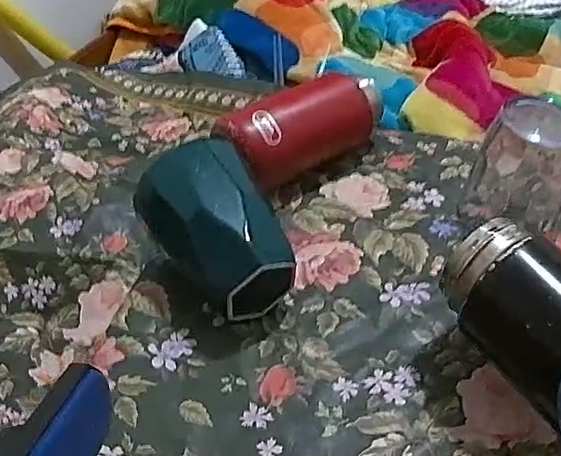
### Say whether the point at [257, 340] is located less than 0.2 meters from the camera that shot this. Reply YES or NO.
NO

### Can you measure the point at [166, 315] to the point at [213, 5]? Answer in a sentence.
From the point at [166, 315] to the point at [213, 5] it is 0.550 meters.

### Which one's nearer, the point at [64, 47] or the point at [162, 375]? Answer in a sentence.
From the camera's viewpoint, the closer of the point at [64, 47] and the point at [162, 375] is the point at [162, 375].

